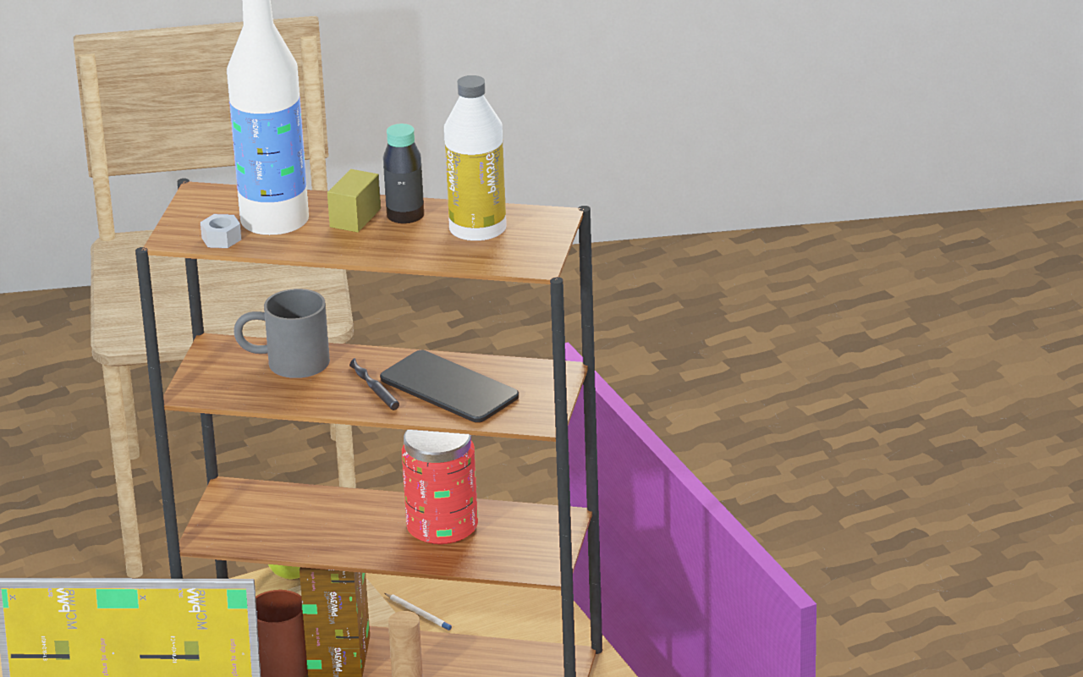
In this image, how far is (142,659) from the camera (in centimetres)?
386.8

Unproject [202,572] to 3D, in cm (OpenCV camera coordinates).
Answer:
(-59.0, 40.7, 579.0)

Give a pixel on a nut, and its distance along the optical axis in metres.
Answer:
(221,231), 3.637 metres

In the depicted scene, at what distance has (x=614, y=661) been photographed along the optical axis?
399.4 cm

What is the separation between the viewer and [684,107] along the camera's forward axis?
6.61 m

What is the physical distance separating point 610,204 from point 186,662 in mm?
2964

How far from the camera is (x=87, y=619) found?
385.1 centimetres

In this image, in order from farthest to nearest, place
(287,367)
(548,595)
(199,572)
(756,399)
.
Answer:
(756,399) > (199,572) > (548,595) > (287,367)

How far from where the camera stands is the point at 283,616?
4.00 metres

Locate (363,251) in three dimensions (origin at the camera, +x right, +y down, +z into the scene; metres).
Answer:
(-0.194, -0.095, 3.630)

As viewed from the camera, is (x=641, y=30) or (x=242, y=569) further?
(x=641, y=30)

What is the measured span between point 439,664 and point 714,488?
2.03 m

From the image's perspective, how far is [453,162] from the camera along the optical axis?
360.3cm

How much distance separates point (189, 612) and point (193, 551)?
0.07 meters

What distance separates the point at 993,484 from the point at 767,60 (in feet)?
3.58

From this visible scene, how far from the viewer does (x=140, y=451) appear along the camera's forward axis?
6129 mm

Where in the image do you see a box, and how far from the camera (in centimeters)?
[335, 622], 392.3 centimeters

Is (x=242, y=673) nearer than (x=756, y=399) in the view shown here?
Yes

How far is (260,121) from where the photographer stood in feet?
11.80
